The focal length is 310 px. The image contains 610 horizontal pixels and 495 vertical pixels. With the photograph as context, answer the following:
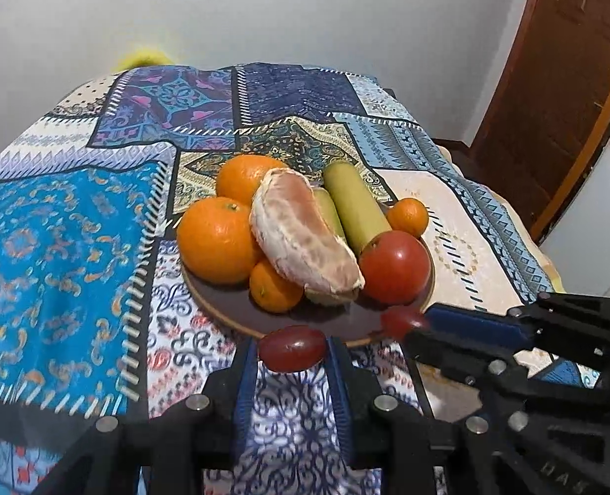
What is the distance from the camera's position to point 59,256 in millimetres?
179

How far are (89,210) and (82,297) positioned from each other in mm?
96

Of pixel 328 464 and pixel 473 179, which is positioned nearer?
pixel 328 464

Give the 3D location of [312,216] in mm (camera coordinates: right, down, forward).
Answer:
(5, -19, 184)

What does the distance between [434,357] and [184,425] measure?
10.4cm

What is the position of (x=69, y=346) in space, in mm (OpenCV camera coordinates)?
(-154, 63, 149)

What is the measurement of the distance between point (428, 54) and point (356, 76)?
49.20 inches

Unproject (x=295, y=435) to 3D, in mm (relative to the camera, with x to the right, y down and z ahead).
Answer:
(-5, 105, 147)

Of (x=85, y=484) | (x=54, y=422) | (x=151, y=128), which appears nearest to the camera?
(x=85, y=484)

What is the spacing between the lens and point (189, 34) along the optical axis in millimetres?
911

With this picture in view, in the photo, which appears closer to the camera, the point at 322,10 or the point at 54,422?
the point at 54,422

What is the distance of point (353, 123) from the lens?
440 mm

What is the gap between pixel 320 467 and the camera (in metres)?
0.134

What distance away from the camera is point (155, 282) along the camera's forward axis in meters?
0.193

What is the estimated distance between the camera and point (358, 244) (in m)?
0.223

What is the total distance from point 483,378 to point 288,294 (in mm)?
117

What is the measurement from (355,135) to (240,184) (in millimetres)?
260

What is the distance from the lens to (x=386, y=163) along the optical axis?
39.6 cm

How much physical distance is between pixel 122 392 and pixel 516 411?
0.192 meters

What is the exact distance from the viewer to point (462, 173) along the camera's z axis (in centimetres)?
181.1

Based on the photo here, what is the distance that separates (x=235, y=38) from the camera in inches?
39.49

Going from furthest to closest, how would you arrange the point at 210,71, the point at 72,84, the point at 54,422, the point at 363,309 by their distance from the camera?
the point at 72,84
the point at 210,71
the point at 363,309
the point at 54,422

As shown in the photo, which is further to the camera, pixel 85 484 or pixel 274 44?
pixel 274 44
